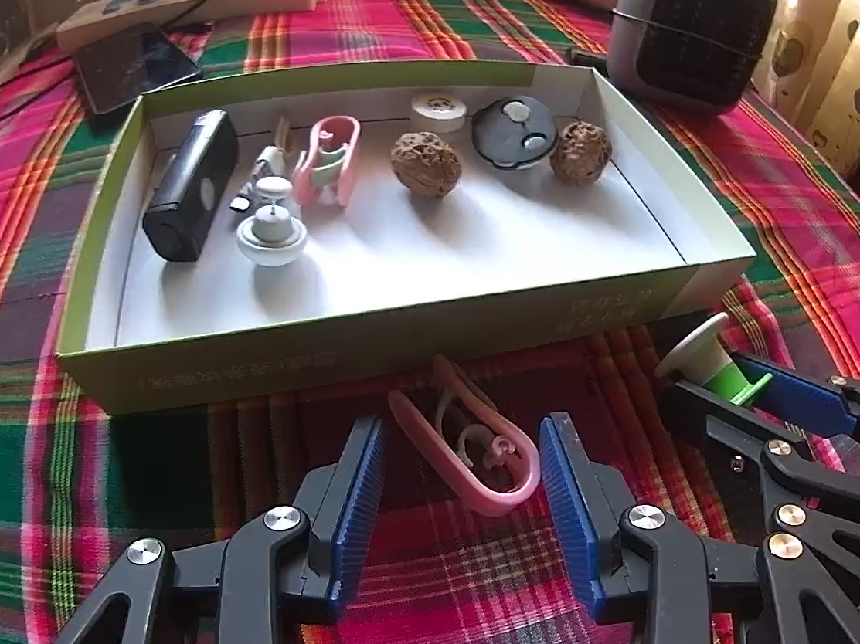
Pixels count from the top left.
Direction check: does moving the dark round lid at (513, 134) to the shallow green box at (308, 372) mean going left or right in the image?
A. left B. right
A. left
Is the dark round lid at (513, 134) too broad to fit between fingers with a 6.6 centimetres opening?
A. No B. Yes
A. No
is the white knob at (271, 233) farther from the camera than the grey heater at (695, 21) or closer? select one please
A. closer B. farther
A. closer
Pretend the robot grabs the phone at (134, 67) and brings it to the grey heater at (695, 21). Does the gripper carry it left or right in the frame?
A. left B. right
B. right
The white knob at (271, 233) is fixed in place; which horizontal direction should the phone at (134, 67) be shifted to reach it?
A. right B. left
A. right
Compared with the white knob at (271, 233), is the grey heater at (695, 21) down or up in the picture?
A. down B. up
B. up
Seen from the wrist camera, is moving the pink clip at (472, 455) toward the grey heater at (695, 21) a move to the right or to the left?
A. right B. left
A. right
